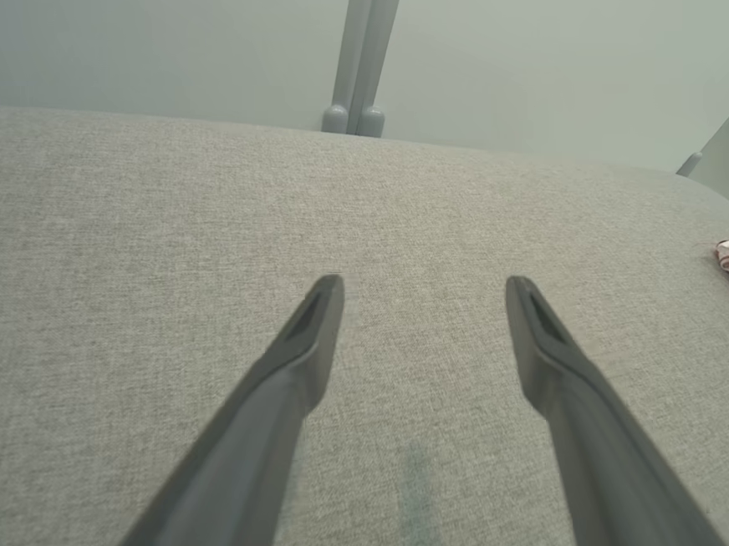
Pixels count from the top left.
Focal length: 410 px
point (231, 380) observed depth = 153 millimetres
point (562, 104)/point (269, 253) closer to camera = Point (269, 253)
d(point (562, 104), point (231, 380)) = 774 millimetres
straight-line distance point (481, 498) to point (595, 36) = 758 millimetres
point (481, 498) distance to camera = 142 millimetres
